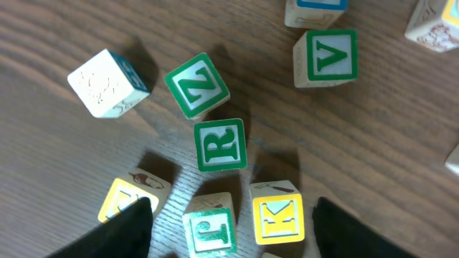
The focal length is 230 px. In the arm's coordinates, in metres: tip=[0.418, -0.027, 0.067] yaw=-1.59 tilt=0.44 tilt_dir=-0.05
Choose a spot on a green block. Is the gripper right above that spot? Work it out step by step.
Green block: at (219, 135)
Going straight down, the gripper lands at: (228, 173)
Error right in the image ≈ -0.006 m
Error up in the image ≈ 0.030 m
Image right, in the arm's axes = (cos(yaw), sin(yaw)) = (cos(-1.59), sin(-1.59)) = (-0.019, -1.000)
Image up, in the arm's axes = (-sin(yaw), cos(yaw)) = (1.000, -0.019)
Move = error right × image right + error up × image up = -0.006 × (-0.019, -1.000) + 0.030 × (1.000, -0.019) = (0.030, 0.005) m
Target = tip + move = (0.418, -0.027) + (0.030, 0.005) = (0.448, -0.022) m
Distance to move = √(0.030² + 0.005²) = 0.030 m
Lined up (within 0.02 m)? 0.030 ≥ 0.02, so no
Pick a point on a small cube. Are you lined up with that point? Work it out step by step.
Small cube: at (275, 196)
Going straight down, the gripper lands at: (228, 173)
Error right in the image ≈ 0.028 m
Error up in the image ≈ -0.006 m
Image right, in the arm's axes = (cos(yaw), sin(yaw)) = (cos(-1.59), sin(-1.59)) = (-0.019, -1.000)
Image up, in the arm's axes = (-sin(yaw), cos(yaw)) = (1.000, -0.019)
Move = error right × image right + error up × image up = 0.028 × (-0.019, -1.000) + (-0.006) × (1.000, -0.019) = (-0.007, -0.028) m
Target = tip + move = (0.418, -0.027) + (-0.007, -0.028) = (0.411, -0.055) m
Distance to move = √((-0.007)² + (-0.028)²) = 0.029 m
Lined up (within 0.02 m)? 0.029 ≥ 0.02, so no
